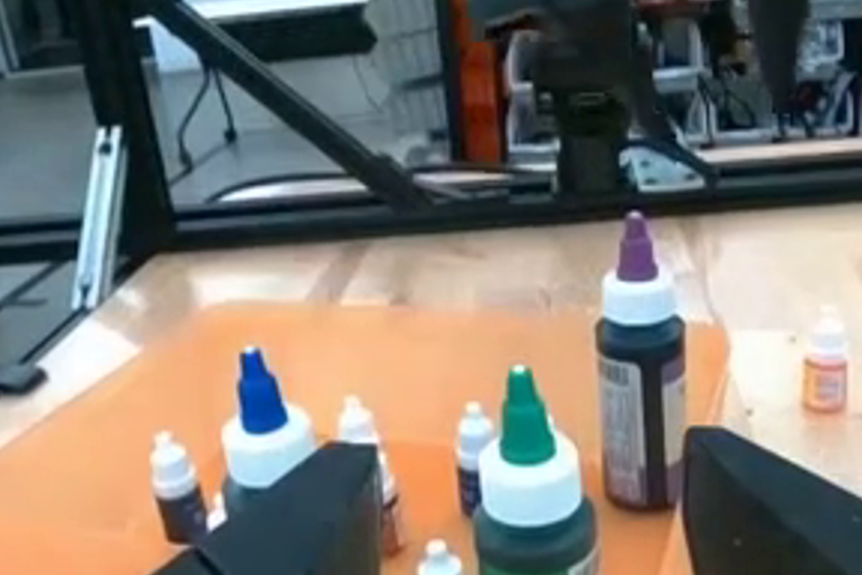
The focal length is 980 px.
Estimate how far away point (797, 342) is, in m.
0.519
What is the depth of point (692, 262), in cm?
64.9
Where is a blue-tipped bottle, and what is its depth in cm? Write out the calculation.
Pixel: (267, 432)
Edge pixels: (222, 432), (309, 428)
Apparent size = sqrt((309 - 222)^2 + (432 - 428)^2) = 87 px
True size ≈ 2.7 cm
Depth = focal length * true size / apparent size = 980 * 2.7 / 87 = 30.4 cm
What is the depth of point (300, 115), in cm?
76.7
